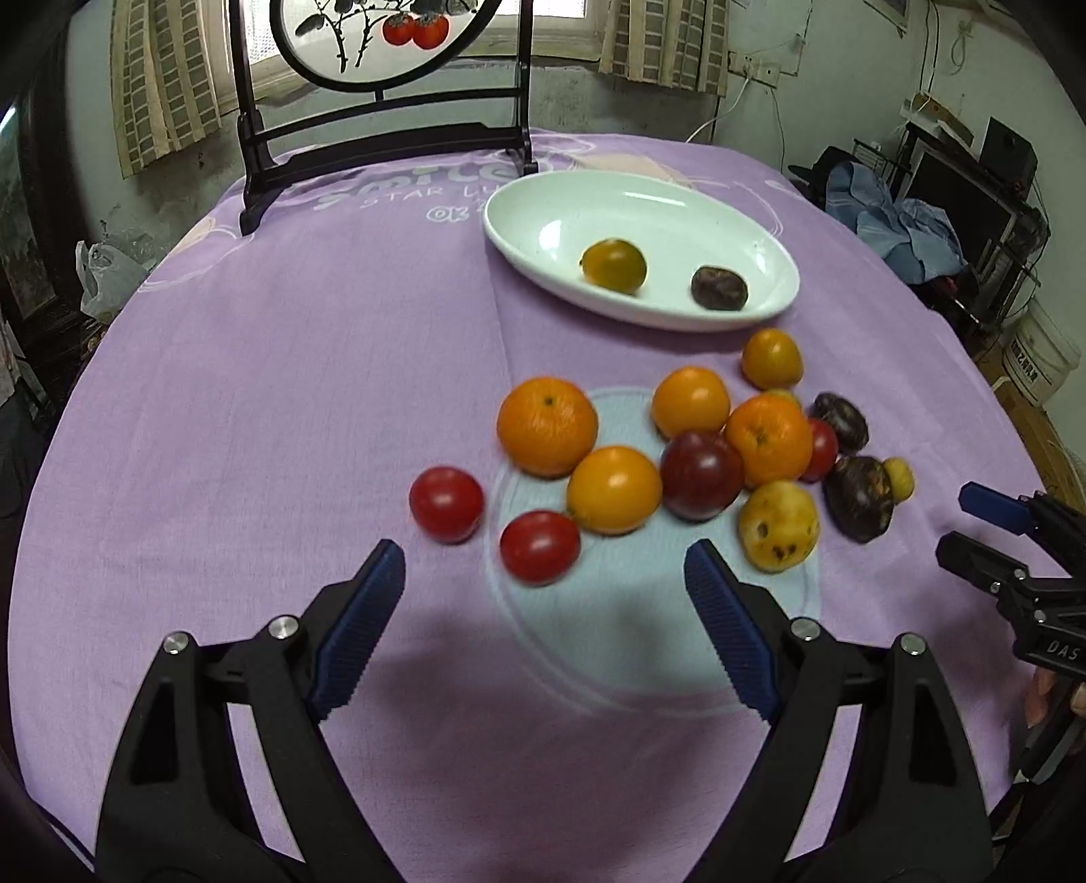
How wide is the small red tomato located at 446,498 from the gripper's point of view? 3.1 cm
Estimate how far the white plate located at 541,219 lies from the small red tomato located at 446,498 in the physical scene. 27.5 cm
Tell me which of the white plate and the small red tomato located at 446,498 is more distant from the lens. the white plate
